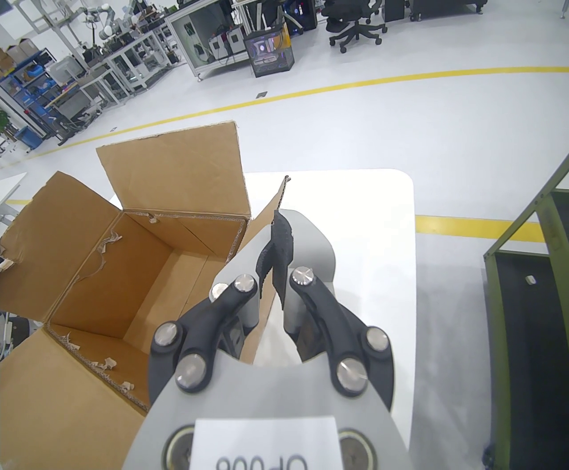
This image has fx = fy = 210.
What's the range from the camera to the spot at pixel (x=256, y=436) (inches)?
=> ~1.8 inches
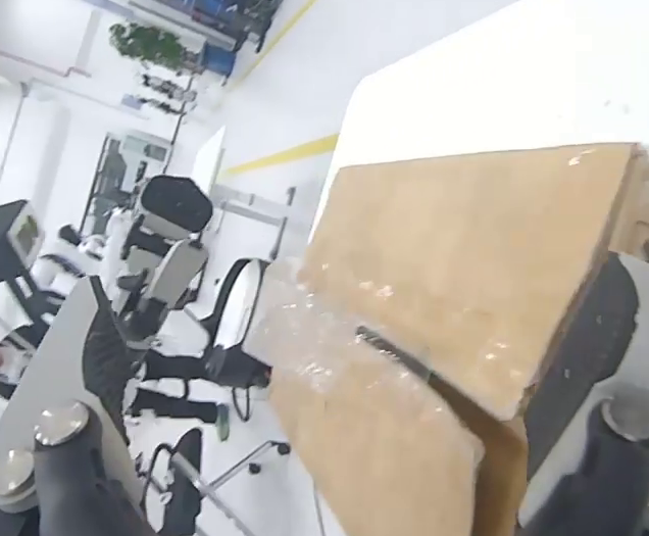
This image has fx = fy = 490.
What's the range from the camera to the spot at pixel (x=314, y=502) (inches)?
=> ~78.3 inches
